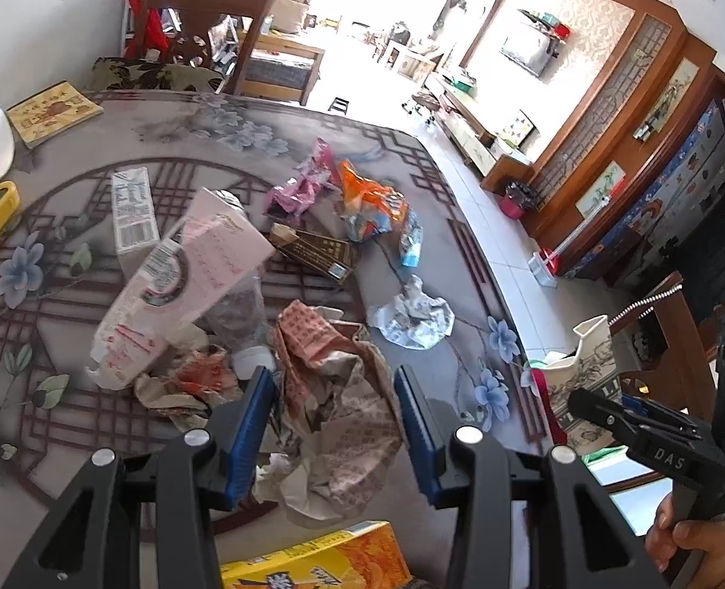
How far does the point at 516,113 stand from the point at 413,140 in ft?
9.039

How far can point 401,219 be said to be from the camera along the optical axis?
387 mm

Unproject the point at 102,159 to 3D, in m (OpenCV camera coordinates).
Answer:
(-0.345, -0.184, 0.312)

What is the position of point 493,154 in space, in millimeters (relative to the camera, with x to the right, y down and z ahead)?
(1131, -1168, 2452)

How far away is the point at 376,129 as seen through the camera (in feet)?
2.028

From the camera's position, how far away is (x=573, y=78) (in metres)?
1.893

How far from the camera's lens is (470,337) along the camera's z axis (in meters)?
0.382

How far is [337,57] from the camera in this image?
335.2 centimetres

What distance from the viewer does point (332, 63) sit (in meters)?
3.145

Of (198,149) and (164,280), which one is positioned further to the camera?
(198,149)

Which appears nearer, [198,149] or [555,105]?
[198,149]

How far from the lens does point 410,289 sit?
1.040ft

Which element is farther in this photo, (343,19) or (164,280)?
(343,19)

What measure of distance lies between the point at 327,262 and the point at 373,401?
233 mm

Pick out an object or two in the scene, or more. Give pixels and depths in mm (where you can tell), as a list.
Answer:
- yellow juice box [316,581]
- patterned table [70,426]: 162 mm
- cup [588,367]: 185 mm
- dark box [316,249]: 320 mm
- pink carton [187,276]: 200 mm
- orange snack bag [375,201]: 373 mm

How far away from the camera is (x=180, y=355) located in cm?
19.5

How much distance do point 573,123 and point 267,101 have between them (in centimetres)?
250.3

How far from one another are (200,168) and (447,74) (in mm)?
3957
